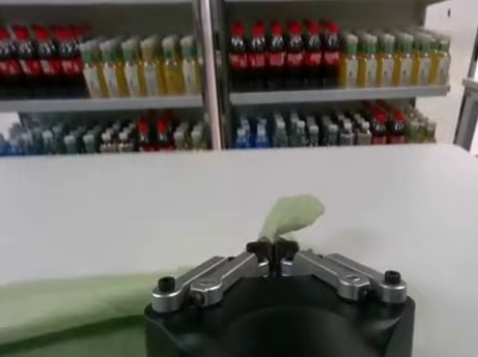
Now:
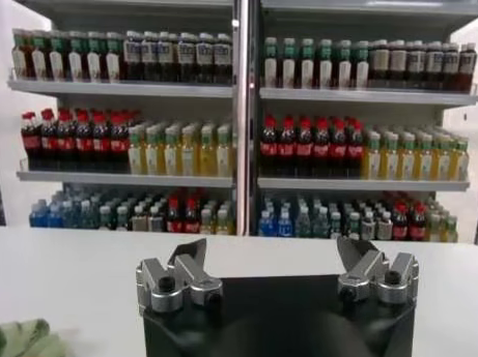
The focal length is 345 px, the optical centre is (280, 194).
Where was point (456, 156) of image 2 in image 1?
[438, 58]
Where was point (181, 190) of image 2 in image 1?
[149, 113]
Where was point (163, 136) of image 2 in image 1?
[120, 52]
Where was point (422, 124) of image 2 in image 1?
[403, 24]
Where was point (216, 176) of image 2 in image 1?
[184, 95]
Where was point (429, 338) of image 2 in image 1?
[404, 236]
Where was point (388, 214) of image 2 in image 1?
[367, 125]
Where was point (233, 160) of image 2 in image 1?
[201, 76]
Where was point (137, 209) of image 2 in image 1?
[104, 137]
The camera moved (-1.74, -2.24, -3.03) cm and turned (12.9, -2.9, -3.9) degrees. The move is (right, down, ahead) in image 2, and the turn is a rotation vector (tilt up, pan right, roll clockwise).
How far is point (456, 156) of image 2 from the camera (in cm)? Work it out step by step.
In image 1: (438, 58)
Lens distortion: small
With the camera's turn undone = (438, 58) rotated by (-12.9, 2.9, 3.9) degrees = (456, 151)
Shift in y = 151 - 156 = -5 px, too small to triangulate
Depth by eye: about 140.3 cm
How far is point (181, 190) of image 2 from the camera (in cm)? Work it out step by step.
In image 1: (149, 113)
Lens distortion: small
With the camera's turn undone = (149, 113) rotated by (-12.9, 2.9, 3.9) degrees = (175, 185)
Shift in x = 175 - 181 = -6 px, too small to triangulate
Depth by eye: about 162.6 cm
